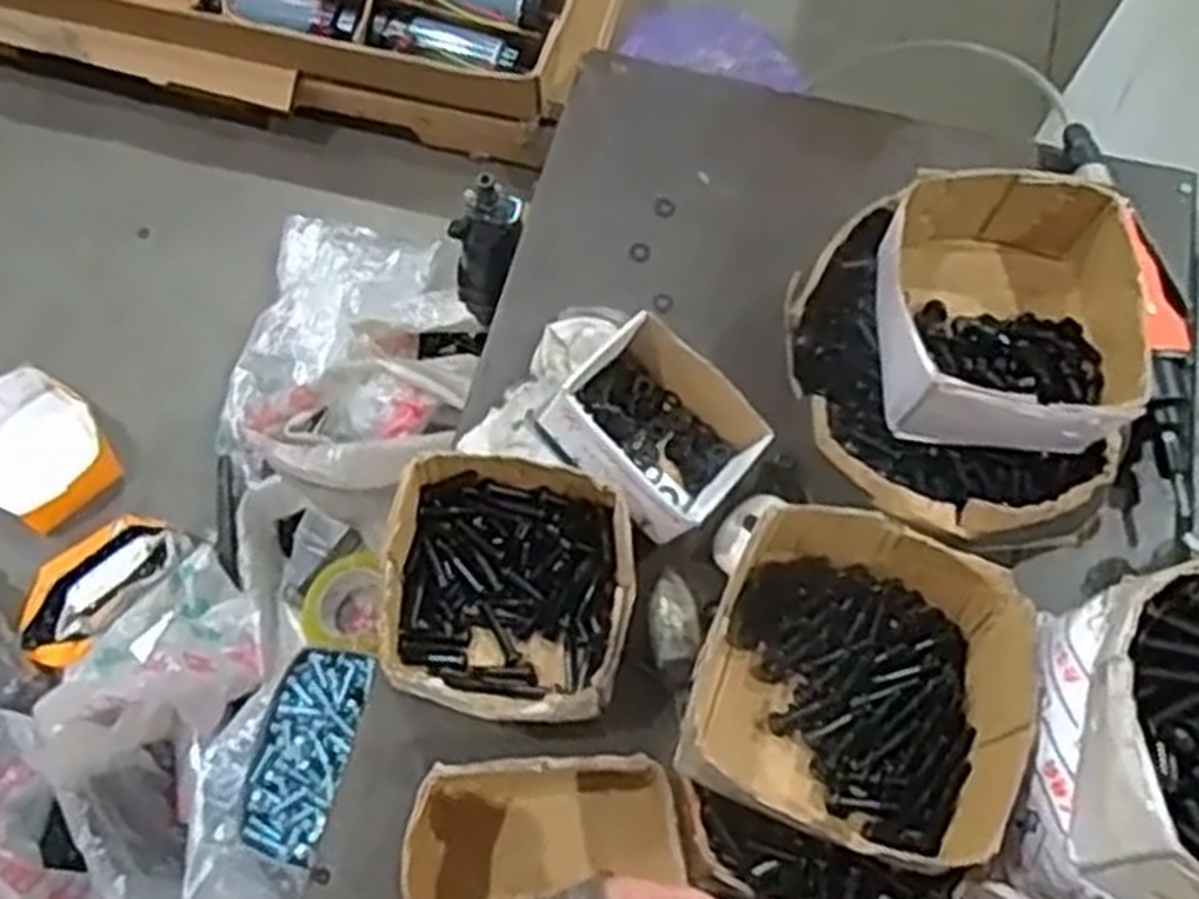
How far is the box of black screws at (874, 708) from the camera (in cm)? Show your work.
Endpoints: (710, 623), (1033, 746)
Actual size ≈ 17.8 cm
Size in the image = √((1033 − 710)² + (746 − 623)²) = 346 px
Focal length ≈ 1110 px
Depth = focal length × actual size ÷ size in the image = 1110 × 17.8 ÷ 346 = 57.1 cm
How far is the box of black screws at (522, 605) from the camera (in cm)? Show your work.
Endpoints: (507, 457), (507, 723)
Actual size ≈ 16.2 cm
Size in the image = 723 − 457 = 266 px
Depth = focal length × actual size ÷ size in the image = 1110 × 16.2 ÷ 266 = 67.6 cm
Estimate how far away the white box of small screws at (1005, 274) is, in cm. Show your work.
Endpoints: (1012, 170), (1012, 451)
Actual size ≈ 17.2 cm
Size in the image = 451 − 170 = 281 px
Depth = focal length × actual size ÷ size in the image = 1110 × 17.2 ÷ 281 = 67.9 cm
